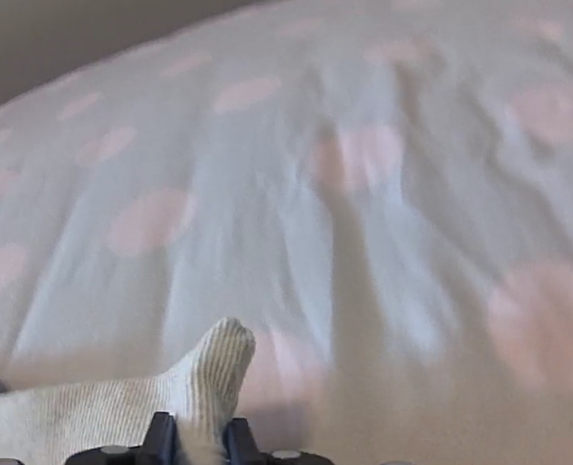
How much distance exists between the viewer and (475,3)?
483 millimetres

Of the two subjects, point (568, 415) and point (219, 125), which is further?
point (219, 125)

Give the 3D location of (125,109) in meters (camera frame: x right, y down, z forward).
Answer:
(-0.166, -0.135, 0.518)

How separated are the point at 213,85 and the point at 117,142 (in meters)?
0.108

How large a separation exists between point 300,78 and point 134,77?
263 millimetres

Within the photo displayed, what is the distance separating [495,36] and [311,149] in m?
0.223

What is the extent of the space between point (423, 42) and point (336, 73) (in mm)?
89

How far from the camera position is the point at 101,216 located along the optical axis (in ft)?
1.198

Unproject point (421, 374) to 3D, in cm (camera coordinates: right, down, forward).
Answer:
(5.5, 5.4, 19.3)

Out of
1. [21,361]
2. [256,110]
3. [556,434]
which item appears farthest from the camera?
[256,110]

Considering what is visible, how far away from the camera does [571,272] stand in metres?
0.208

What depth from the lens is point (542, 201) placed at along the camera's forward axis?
0.804 ft

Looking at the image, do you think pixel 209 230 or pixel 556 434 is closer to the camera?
pixel 556 434

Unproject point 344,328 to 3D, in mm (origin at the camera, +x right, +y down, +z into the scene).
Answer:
(26, 41, 221)

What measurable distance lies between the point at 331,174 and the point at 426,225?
0.077 metres

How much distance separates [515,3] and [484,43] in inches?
4.86

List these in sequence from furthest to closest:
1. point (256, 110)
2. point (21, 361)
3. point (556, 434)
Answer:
1. point (256, 110)
2. point (21, 361)
3. point (556, 434)

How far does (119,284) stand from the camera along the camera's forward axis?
0.299 meters

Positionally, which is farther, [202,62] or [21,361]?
[202,62]

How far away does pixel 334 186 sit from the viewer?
302mm

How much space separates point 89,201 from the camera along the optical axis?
0.391m

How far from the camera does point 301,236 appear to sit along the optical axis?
277mm

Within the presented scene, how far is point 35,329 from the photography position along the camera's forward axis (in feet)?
0.974
